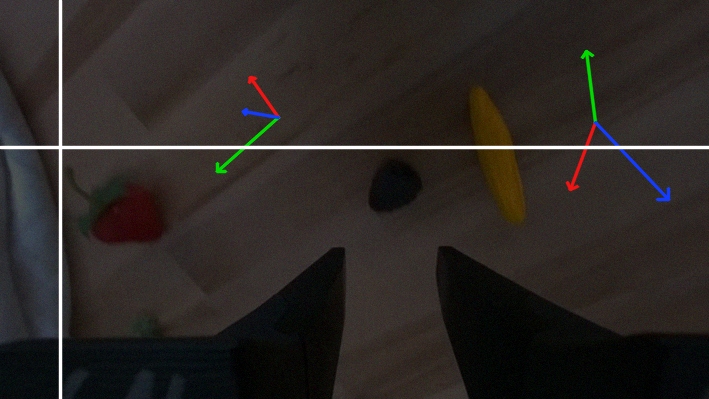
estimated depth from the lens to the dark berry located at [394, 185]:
16.4 centimeters
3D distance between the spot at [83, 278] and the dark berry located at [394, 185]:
21.1 centimeters
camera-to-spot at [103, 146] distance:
19.4 centimeters
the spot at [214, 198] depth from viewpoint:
19.8 centimeters
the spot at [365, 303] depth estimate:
21.0 centimeters
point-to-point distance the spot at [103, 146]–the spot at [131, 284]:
8.8 centimeters
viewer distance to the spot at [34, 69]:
18.3 centimeters
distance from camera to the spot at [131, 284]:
22.5 centimeters
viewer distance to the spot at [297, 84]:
17.1 centimeters
